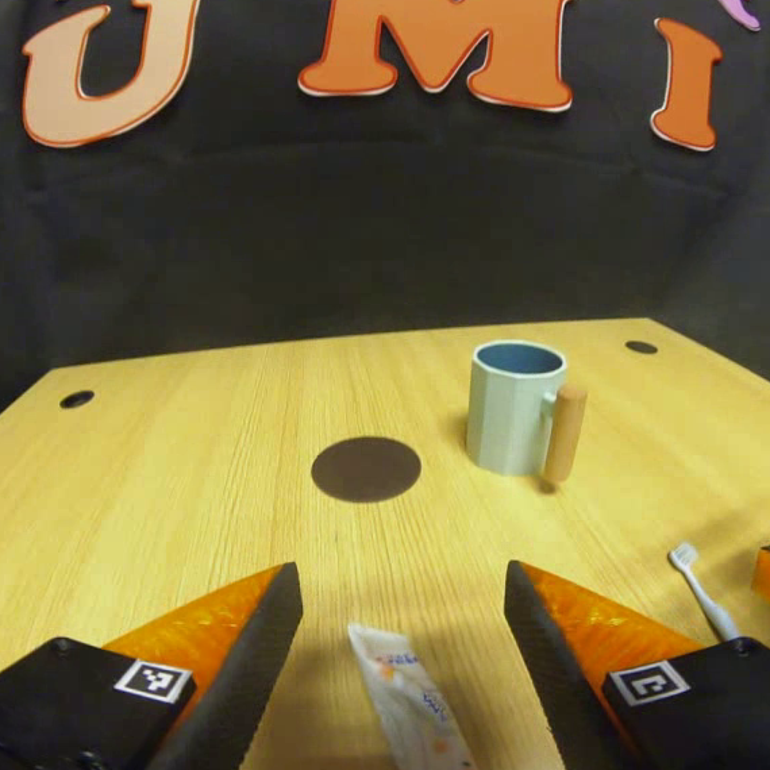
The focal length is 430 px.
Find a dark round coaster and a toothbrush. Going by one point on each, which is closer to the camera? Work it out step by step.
Dark round coaster: at (365, 469), depth ≈ 33.2 cm
Toothbrush: at (682, 557), depth ≈ 22.4 cm
Depths: 22.4 < 33.2
Closer: toothbrush
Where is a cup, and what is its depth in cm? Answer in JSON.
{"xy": [527, 404], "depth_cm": 29.0}
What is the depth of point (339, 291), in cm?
58.3
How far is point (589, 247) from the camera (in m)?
0.593
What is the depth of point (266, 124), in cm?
40.8
